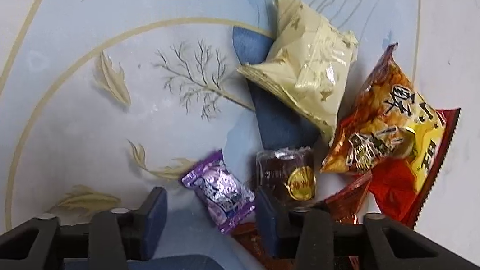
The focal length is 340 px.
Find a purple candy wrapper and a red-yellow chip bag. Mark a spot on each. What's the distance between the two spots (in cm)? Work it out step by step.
Purple candy wrapper: pixel (228, 199), depth ≈ 18.6 cm
Red-yellow chip bag: pixel (394, 134), depth ≈ 17.9 cm
Gap in the image plane ≈ 10.5 cm
Depth gap = 18.6 − 17.9 = 0.7 cm
Straight-line distance = √(gap in the image plane² + depth gap²) = √(10.5² + 0.7²) = 10.5 cm
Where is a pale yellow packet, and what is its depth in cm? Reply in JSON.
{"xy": [306, 66], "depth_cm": 17.4}
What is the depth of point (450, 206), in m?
0.288
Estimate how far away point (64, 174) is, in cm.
16.8
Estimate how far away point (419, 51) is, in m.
0.276
